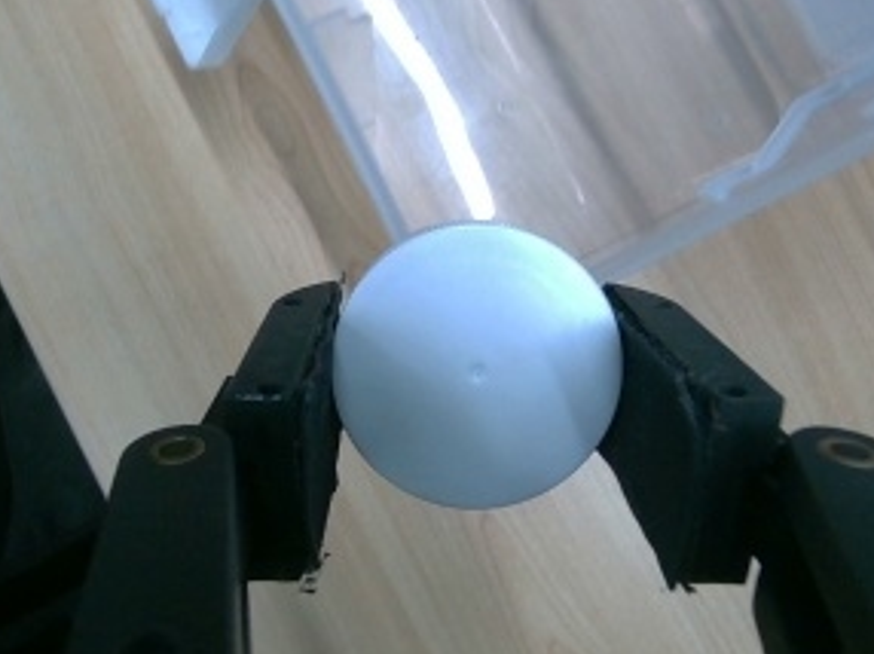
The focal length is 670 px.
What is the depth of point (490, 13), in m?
0.29
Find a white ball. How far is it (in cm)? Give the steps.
Location: (478, 362)
Edges: (478, 224), (478, 505)
Apparent span = 505 − 224 = 281 px
True span ≈ 3.7 cm
Distance from the camera = focal length × true span ÷ apparent span = 670 × 3.7 ÷ 281 = 8.8 cm
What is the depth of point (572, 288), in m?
0.09
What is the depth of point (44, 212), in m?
0.28
